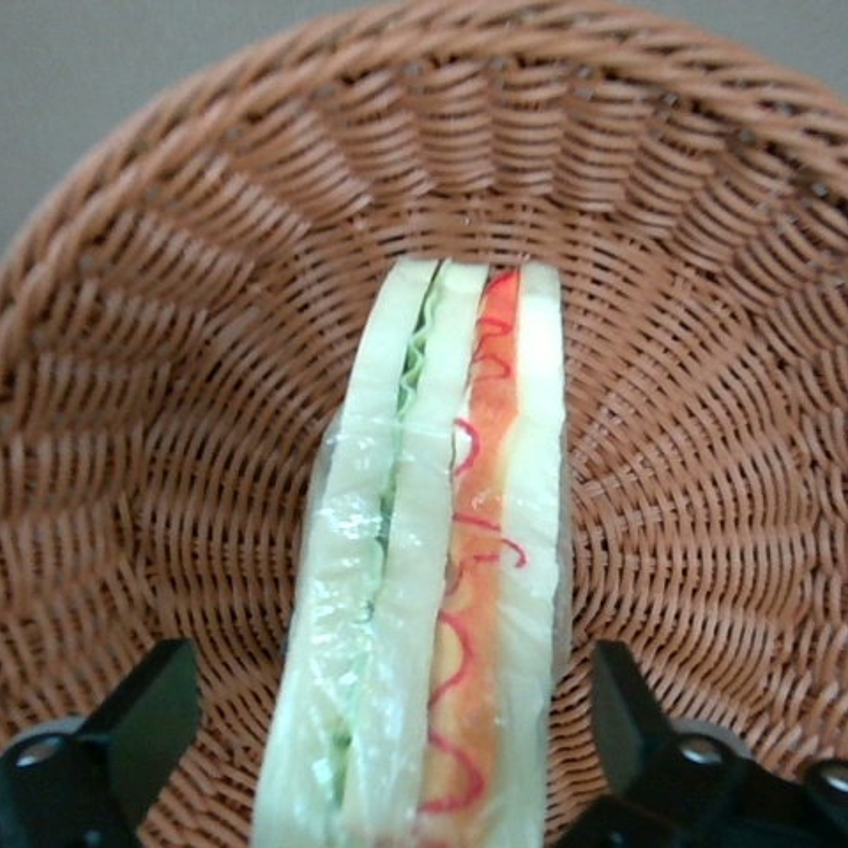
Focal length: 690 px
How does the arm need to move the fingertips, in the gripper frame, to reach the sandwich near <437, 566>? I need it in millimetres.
10 right; 31 up; 26 back
